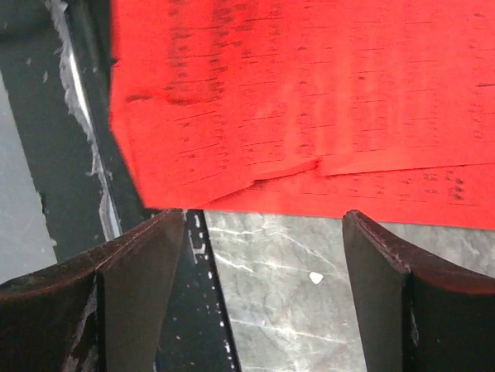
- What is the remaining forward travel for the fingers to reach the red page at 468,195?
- 7.2 cm ahead.
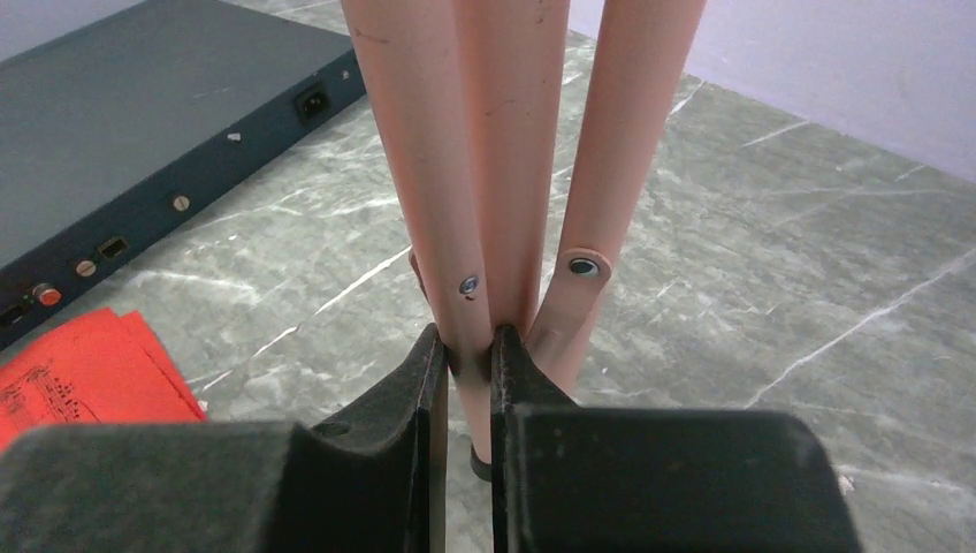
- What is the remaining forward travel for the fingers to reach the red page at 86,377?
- 5.1 cm ahead.
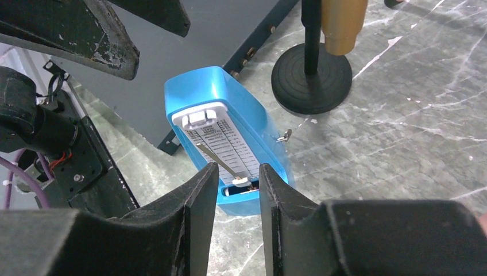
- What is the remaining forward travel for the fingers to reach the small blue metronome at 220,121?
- 2.4 cm ahead.
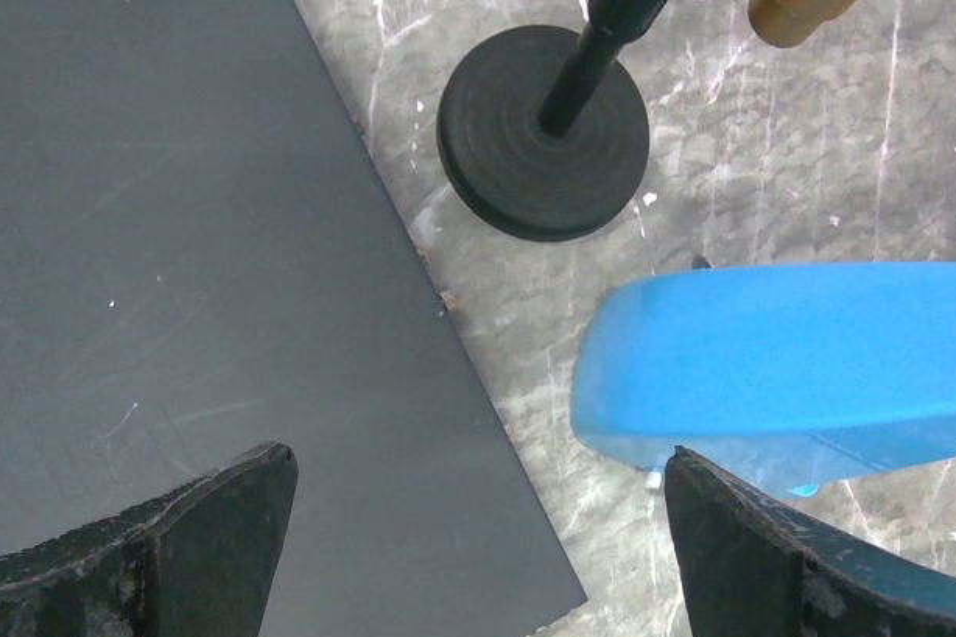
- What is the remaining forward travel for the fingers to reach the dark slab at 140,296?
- 11.1 cm ahead.
